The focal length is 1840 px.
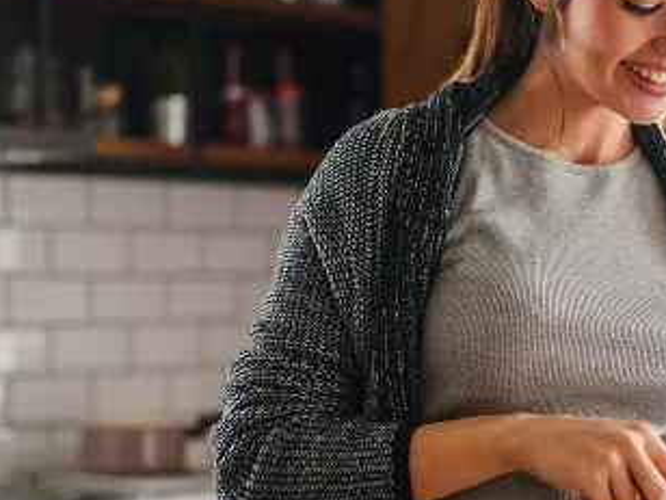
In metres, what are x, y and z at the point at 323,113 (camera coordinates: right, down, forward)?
(-0.02, -0.32, 4.35)

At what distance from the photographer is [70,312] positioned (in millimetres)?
3891

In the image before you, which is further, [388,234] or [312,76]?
[312,76]

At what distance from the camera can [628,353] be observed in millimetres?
1553

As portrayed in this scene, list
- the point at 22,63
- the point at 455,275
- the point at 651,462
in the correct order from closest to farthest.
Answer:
the point at 651,462
the point at 455,275
the point at 22,63

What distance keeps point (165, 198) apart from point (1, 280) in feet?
1.45

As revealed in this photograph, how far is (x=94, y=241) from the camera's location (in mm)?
3922

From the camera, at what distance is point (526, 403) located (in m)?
1.53

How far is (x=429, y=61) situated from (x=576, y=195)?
259 centimetres

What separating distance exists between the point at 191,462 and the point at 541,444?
236cm

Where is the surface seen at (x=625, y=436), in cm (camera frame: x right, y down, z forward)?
(21, 14, 133)

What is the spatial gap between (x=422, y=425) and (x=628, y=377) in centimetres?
20

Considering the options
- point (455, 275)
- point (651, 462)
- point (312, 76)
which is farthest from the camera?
point (312, 76)

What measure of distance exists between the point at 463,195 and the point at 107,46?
247 centimetres

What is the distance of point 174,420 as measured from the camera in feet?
12.1

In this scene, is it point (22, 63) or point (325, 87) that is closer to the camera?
point (22, 63)

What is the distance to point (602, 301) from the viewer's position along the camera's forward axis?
157 cm

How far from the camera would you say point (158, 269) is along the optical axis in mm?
4047

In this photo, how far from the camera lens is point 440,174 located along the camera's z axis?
1.58 meters

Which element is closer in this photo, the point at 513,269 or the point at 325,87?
the point at 513,269

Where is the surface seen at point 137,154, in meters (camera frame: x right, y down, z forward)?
(-0.39, -0.19, 3.76)

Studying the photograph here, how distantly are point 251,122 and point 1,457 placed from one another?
90 centimetres

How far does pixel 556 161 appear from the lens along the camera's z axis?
1.64 m
